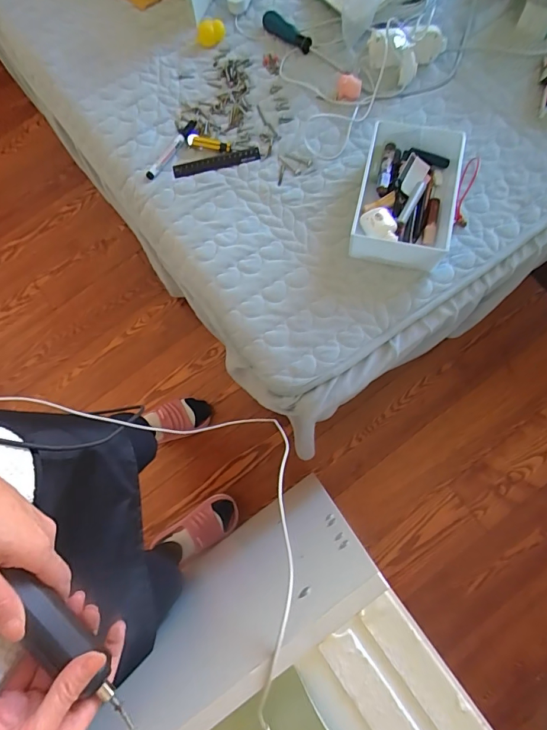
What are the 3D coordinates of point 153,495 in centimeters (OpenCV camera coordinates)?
(-31.1, 33.8, 104.8)

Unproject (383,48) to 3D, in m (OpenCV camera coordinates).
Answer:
(0.197, -0.566, 0.721)

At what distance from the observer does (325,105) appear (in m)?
0.74

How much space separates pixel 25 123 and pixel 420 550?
162.5 centimetres

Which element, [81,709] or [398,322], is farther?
[398,322]

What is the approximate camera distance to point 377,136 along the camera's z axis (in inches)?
26.58

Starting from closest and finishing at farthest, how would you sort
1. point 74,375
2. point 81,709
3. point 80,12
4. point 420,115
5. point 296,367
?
1. point 81,709
2. point 296,367
3. point 420,115
4. point 80,12
5. point 74,375

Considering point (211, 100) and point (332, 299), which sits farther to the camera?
point (211, 100)

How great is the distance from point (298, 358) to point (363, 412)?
49.6cm

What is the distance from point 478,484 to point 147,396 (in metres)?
0.89

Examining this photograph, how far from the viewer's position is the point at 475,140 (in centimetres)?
71.1

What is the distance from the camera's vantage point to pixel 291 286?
658 millimetres

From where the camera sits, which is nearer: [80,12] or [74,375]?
[80,12]

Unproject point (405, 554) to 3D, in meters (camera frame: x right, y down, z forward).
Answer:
(0.327, 0.470, 1.002)

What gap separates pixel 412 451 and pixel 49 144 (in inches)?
53.64

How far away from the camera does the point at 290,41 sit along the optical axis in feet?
2.61

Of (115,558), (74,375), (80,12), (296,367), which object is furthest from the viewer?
(74,375)

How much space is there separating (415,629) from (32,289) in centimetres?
122.6

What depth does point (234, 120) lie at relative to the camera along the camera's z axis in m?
0.75

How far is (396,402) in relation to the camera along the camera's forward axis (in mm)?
1067

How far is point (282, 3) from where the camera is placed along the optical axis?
0.80 metres

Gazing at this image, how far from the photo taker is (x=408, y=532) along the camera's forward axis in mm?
1004

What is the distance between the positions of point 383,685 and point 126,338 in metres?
1.00
